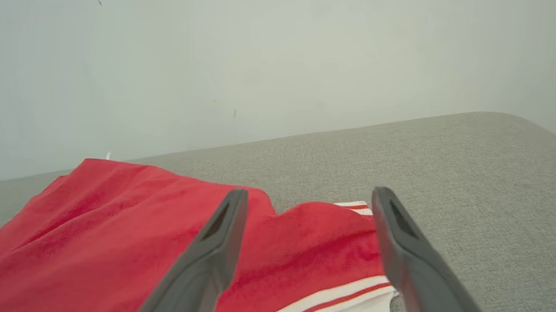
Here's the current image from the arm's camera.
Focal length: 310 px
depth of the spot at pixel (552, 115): 64 centimeters
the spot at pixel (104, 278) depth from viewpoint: 25 centimeters
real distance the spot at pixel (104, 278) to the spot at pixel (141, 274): 3 centimeters
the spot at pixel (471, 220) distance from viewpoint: 26 centimeters
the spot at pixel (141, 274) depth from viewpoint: 24 centimeters
